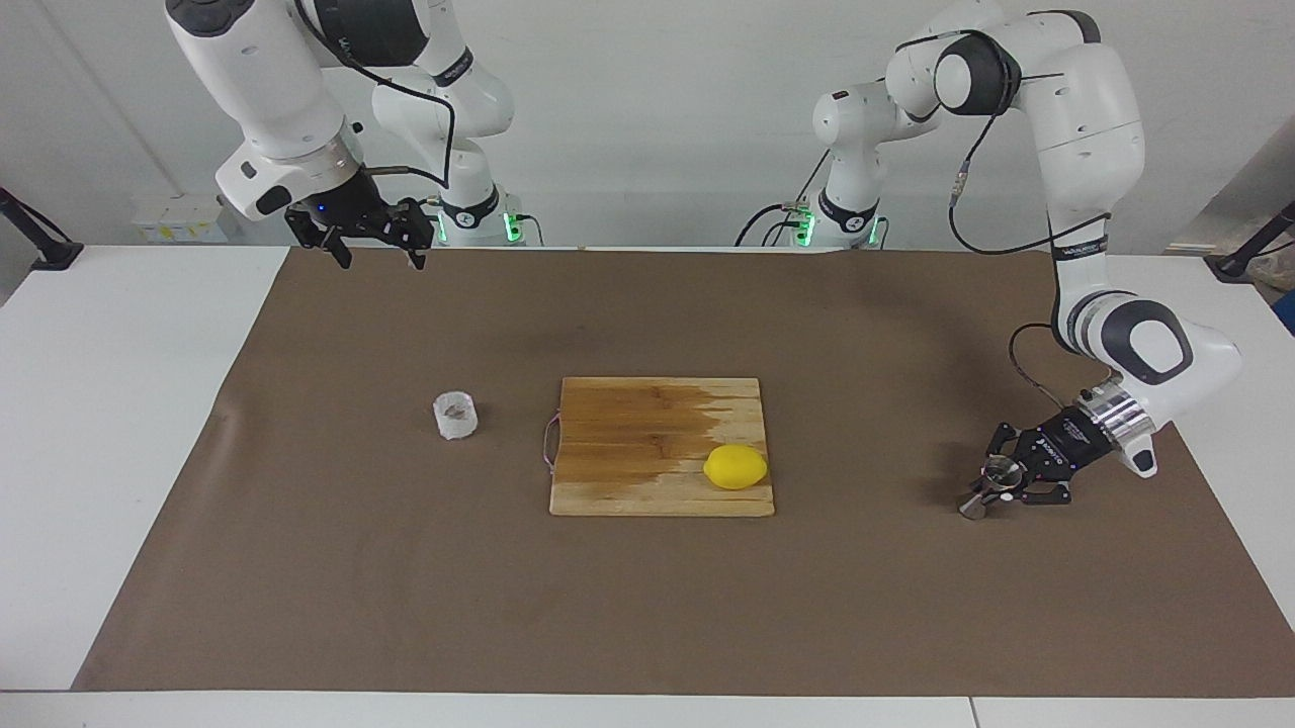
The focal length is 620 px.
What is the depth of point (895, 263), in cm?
121.8
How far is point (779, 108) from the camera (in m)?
1.694
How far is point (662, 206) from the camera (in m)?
1.967
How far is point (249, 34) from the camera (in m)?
0.467
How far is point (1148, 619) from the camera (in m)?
0.841
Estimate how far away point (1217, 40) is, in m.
1.556
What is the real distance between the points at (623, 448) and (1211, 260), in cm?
125.1
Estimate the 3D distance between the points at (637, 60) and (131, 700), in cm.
156.9
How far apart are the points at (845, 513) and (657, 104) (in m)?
1.228
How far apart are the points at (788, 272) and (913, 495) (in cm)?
48.8
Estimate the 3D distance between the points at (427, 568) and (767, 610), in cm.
47.1
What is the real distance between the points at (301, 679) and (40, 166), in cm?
190.1
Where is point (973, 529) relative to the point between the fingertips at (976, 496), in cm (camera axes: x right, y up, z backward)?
0.2, -5.0, -1.2
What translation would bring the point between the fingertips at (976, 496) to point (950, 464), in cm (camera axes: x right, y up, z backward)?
-0.3, 3.5, -7.2
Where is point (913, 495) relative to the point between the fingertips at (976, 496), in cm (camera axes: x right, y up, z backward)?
-7.5, -0.7, -4.0
